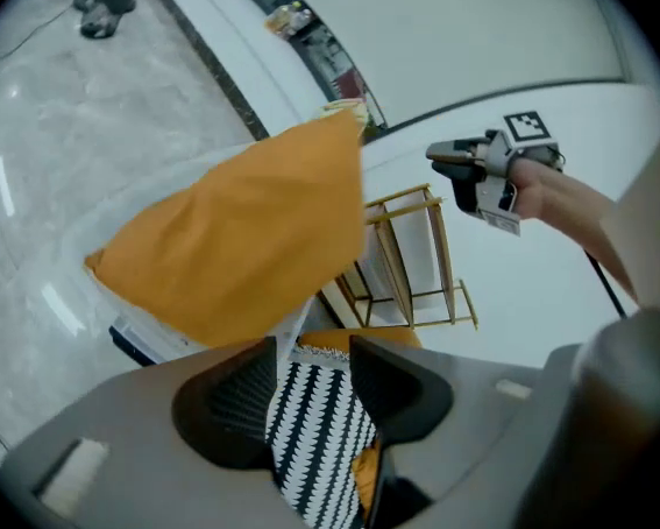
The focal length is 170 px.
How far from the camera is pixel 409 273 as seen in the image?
1.06m

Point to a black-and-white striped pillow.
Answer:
(318,450)

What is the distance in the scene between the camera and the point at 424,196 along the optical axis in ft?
2.40

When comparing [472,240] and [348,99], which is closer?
[348,99]

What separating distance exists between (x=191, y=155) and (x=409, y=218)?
103.2cm

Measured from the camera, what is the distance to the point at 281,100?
61.6 cm

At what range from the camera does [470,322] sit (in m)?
0.89

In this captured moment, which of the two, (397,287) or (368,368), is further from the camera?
(397,287)

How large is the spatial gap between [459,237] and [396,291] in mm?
478

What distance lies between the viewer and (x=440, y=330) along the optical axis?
96.6 centimetres

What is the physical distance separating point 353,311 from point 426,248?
1.782ft

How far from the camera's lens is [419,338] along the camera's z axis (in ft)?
3.28

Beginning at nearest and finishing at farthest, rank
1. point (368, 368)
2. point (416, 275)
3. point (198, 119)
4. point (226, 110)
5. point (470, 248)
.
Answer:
point (368, 368)
point (198, 119)
point (226, 110)
point (470, 248)
point (416, 275)

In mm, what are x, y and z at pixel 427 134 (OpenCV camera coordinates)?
(419, -539, 583)

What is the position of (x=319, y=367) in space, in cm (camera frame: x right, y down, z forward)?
(-2.6, 28.0, 44.0)

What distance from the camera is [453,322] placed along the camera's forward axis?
80.2cm

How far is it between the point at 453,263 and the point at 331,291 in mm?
742

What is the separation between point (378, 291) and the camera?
1210 mm
